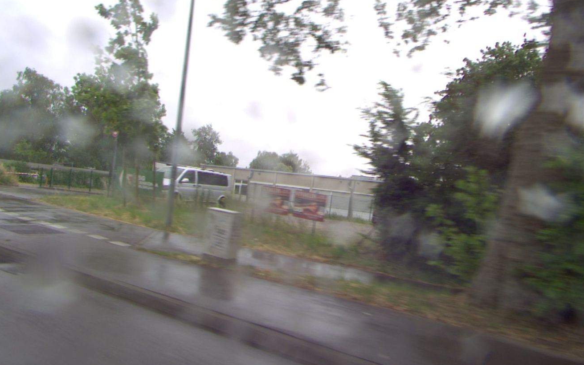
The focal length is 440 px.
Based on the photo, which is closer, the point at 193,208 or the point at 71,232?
the point at 71,232

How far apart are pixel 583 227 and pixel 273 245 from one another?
788cm

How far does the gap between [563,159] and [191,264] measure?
600 centimetres

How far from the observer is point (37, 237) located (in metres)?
8.87

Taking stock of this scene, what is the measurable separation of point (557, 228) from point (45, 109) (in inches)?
3072

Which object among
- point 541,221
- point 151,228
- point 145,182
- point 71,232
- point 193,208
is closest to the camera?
point 541,221

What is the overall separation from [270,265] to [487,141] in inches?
257

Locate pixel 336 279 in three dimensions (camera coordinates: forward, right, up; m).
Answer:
(7.81, 0.82, -1.68)

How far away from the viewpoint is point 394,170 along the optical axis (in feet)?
39.3

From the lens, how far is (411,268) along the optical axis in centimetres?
1148

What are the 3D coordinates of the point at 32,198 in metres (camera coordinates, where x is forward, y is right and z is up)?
(15.54, -8.89, -0.56)

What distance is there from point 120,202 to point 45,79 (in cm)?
6454

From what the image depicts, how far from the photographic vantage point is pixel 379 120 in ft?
42.0

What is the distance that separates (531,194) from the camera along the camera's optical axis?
18.8 ft

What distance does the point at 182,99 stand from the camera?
478 inches

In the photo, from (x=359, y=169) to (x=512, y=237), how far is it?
746 centimetres

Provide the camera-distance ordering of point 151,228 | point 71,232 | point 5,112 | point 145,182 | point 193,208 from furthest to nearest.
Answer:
point 5,112 → point 145,182 → point 193,208 → point 151,228 → point 71,232

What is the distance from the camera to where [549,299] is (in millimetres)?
5496

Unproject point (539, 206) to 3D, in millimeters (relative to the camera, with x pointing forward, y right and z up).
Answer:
(5659, 3277, -307)

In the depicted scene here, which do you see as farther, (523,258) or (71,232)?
(71,232)

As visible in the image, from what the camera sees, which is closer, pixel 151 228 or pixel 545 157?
pixel 545 157

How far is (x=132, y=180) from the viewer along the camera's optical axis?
18619 mm

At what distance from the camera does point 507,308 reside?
5596mm
